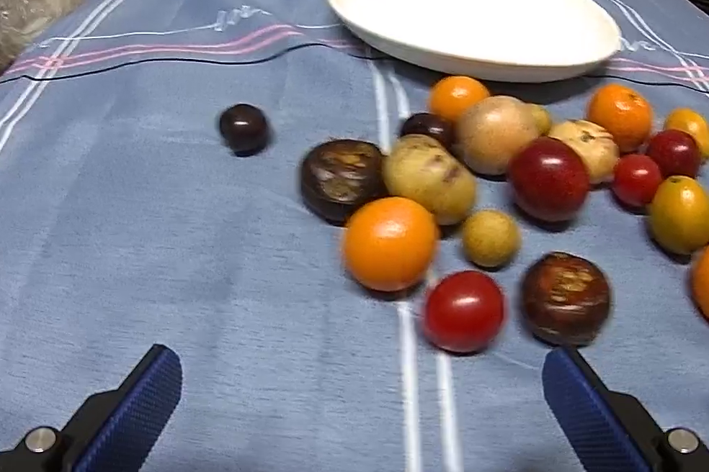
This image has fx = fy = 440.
Edge to edge, the tangerine at pixel (390, 236) spans 1.4 inches.
Out of the small red fruit at pixel (674, 148) and the tangerine at pixel (390, 236), closest to the camera is the tangerine.
In terms of distance to the camera, between the white plate and the red tomato at pixel (466, 304) the larger belongs to the white plate.
